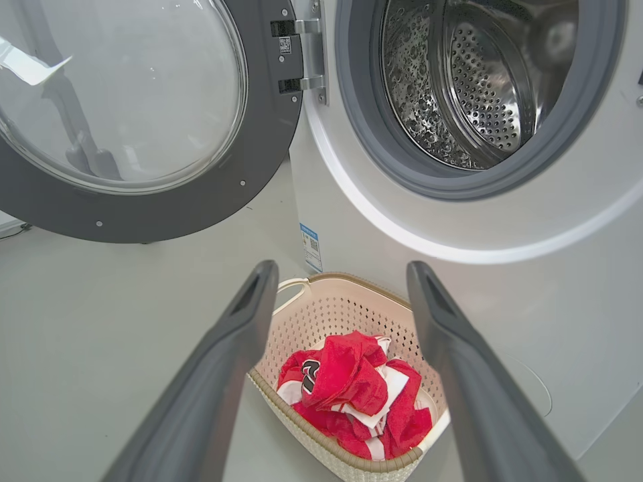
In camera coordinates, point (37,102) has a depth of 34 cm.
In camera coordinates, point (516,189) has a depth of 33 cm.
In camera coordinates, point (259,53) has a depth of 44 cm.
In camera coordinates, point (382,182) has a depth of 46 cm.
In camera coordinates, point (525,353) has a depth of 37 cm.
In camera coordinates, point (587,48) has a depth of 25 cm.
